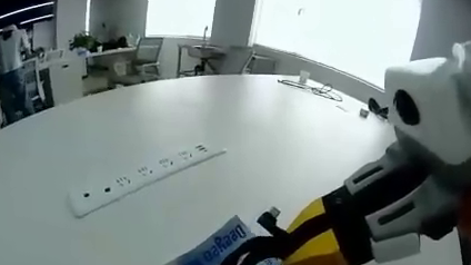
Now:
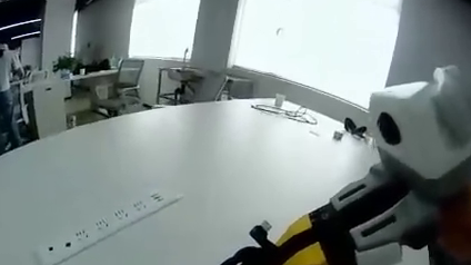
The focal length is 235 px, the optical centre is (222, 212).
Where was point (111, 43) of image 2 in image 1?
[127, 23]
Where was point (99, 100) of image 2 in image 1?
[117, 76]
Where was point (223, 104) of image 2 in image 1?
[247, 77]
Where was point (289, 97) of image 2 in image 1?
[313, 75]
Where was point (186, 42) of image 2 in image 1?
[205, 21]
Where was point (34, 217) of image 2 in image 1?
[66, 168]
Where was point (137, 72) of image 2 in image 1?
[156, 50]
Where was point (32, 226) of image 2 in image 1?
[64, 176]
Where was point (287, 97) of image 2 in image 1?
[311, 75]
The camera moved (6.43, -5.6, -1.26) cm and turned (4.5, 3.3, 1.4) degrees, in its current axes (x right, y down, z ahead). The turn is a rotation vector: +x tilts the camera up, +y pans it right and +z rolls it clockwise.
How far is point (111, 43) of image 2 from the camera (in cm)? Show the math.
Match in image 1: (127, 23)
Lens distortion: too large to triangulate
Estimated depth ≈ 352.9 cm
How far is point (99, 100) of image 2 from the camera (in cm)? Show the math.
Match in image 1: (117, 76)
Lens distortion: too large to triangulate
Estimated depth ≈ 247.3 cm
